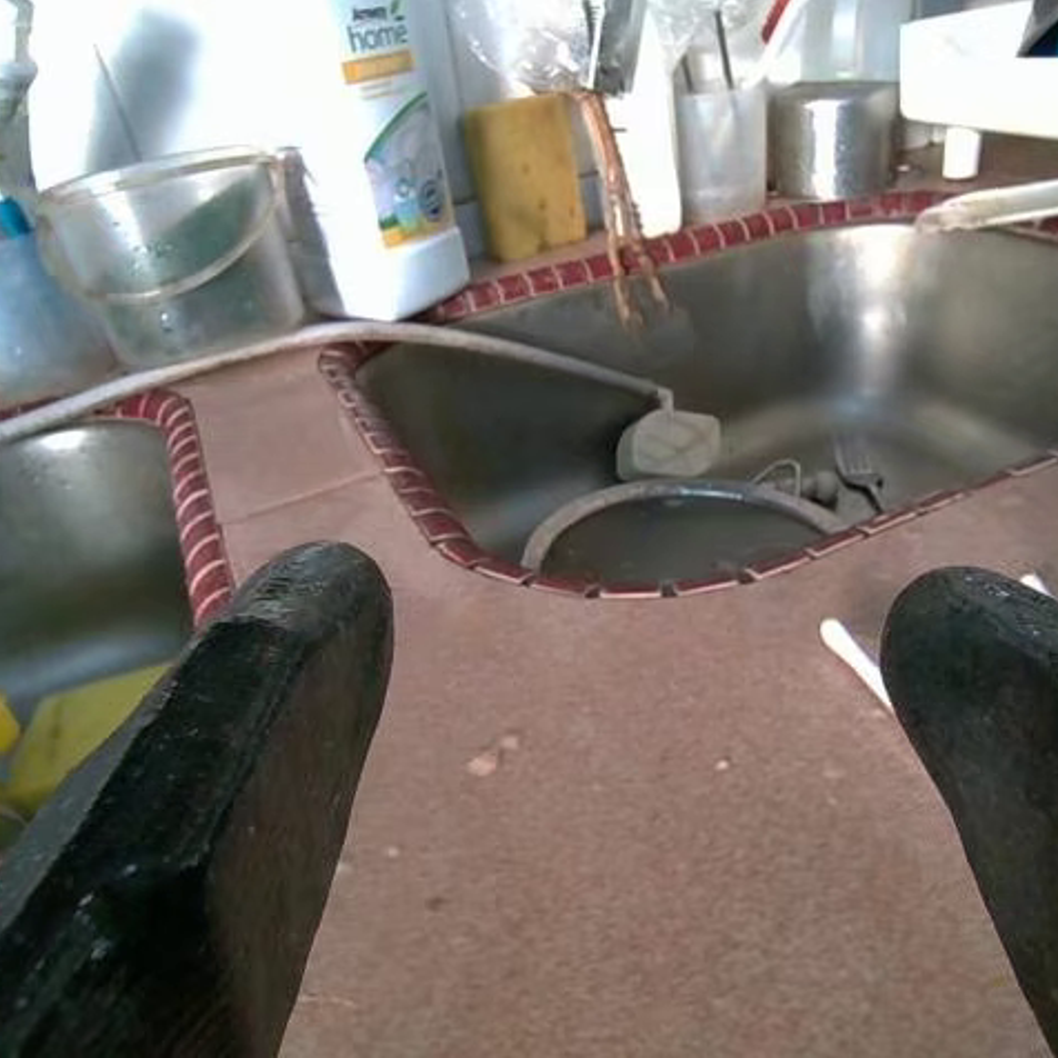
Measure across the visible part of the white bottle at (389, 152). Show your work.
Physical size ≈ 7.0 cm
Edges: (304, 161), (439, 147)
Apparent size = √((439 − 304)² + (161 − 147)²) = 136 px
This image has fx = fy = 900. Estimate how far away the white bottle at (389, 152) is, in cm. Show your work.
Distance from the camera = focal length × physical size / apparent size = 900 × 7.0 / 136 = 46.3 cm
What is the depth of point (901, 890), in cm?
16.0
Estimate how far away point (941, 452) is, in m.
0.58
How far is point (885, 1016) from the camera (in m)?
0.14
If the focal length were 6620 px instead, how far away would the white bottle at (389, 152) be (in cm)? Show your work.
Distance from the camera = focal length × physical size / apparent size = 6620 × 7.0 / 136 = 340.7 cm
